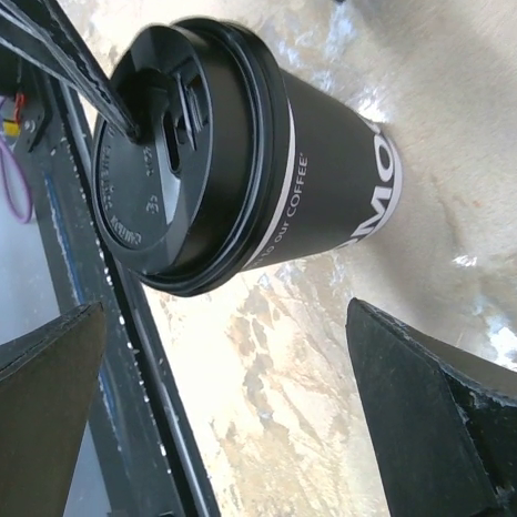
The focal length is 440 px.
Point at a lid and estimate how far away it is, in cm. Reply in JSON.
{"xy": [169, 189], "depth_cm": 13.6}
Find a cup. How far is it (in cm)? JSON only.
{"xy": [250, 172], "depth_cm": 12.0}
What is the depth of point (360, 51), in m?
0.214
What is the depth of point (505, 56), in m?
0.169
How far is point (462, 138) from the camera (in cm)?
18.2
